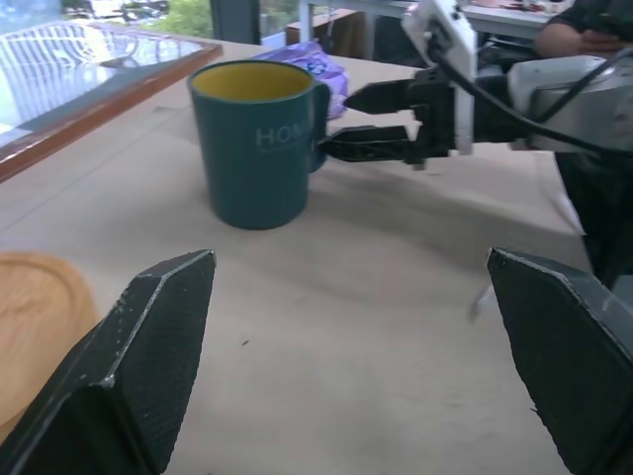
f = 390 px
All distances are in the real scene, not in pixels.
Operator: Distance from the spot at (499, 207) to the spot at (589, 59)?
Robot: 0.107 m
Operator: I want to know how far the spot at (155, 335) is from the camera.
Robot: 0.067 m
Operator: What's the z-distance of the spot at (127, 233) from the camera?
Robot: 0.253 m
